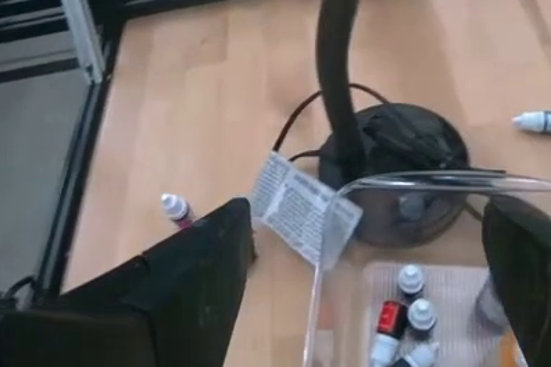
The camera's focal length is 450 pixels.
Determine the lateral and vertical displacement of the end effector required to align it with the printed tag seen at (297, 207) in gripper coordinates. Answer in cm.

left 3 cm, down 11 cm

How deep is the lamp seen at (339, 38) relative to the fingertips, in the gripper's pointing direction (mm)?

184 mm

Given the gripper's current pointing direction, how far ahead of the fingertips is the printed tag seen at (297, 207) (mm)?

226 mm

